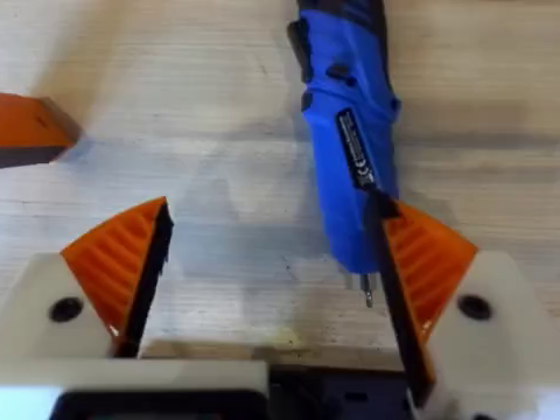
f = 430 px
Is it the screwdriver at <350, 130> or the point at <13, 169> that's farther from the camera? Probably the point at <13, 169>.
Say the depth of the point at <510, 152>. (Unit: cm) Looks like 29.0 centimeters.
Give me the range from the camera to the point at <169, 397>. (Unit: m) I'd estimate 0.107 meters.
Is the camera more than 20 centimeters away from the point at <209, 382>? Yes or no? no
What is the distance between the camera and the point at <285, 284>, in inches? That's 11.7 inches.
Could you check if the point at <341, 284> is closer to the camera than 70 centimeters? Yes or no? yes
